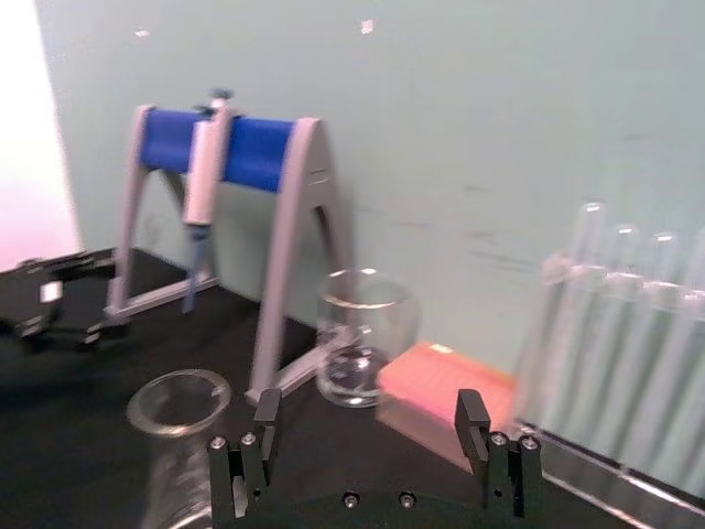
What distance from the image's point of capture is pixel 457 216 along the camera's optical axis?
41.9 centimetres

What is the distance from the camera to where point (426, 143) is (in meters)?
0.42

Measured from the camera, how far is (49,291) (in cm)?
36.0

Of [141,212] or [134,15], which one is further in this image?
[141,212]

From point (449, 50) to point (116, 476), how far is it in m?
0.45

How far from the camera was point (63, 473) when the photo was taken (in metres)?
0.34

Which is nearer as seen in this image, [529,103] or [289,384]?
[529,103]

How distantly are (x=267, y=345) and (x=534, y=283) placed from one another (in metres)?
0.26

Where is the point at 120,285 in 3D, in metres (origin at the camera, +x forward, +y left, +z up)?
(0.568, 0.302, -0.028)

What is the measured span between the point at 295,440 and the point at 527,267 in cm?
26.1

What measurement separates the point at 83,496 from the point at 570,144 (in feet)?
1.52

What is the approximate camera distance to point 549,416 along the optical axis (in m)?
0.41

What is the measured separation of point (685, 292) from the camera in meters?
0.30

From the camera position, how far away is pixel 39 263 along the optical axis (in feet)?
1.24

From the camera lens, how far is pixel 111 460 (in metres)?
0.36

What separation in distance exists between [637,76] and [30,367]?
0.63m

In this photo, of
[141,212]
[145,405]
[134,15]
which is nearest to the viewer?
[145,405]

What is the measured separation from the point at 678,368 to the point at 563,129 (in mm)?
208

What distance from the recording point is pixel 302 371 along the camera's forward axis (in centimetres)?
46.6

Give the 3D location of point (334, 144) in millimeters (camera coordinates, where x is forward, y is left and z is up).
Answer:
(489, 17, 135)

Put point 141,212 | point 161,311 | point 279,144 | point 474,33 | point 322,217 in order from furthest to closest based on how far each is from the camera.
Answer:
1. point 141,212
2. point 161,311
3. point 322,217
4. point 279,144
5. point 474,33

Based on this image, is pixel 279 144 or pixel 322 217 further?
pixel 322 217

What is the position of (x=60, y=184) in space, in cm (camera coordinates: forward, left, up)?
(99.1, 66.8, 18.5)
